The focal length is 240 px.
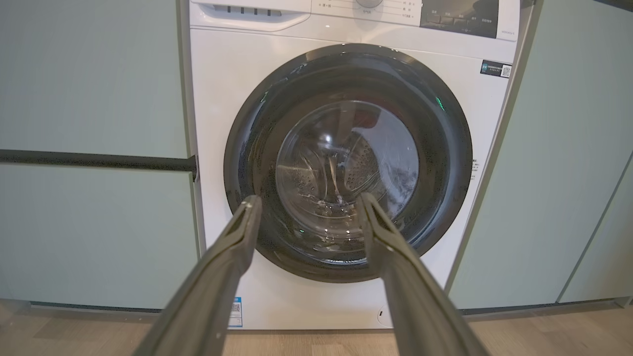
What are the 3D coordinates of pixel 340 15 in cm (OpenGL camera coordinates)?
(4.6, 27.8, -42.4)

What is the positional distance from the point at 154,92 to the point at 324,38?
324mm

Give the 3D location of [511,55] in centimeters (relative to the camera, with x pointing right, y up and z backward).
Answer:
(39.1, 23.1, -46.2)

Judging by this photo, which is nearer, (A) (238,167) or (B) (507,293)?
(A) (238,167)

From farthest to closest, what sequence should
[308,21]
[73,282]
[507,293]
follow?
[507,293]
[73,282]
[308,21]

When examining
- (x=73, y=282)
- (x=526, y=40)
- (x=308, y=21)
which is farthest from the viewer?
(x=73, y=282)

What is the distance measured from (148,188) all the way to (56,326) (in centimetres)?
56.3

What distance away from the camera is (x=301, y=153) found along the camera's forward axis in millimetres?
498

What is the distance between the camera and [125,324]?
2.147 ft

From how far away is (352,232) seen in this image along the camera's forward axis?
55.3cm

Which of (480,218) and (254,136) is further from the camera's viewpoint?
(480,218)

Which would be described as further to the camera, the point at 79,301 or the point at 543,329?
the point at 543,329

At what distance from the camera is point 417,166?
503 millimetres

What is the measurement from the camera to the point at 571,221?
0.623 m

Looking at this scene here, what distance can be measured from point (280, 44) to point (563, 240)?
2.932 ft

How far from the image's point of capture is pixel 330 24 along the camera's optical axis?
425 millimetres

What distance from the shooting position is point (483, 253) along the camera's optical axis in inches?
24.60

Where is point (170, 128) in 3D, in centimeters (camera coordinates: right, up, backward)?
(-27.5, 8.1, -45.7)

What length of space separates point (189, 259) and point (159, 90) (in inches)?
14.91

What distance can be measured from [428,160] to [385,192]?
0.363 feet

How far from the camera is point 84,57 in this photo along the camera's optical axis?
1.323 feet

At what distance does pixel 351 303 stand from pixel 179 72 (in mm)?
653

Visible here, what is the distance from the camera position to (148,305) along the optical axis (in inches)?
23.88
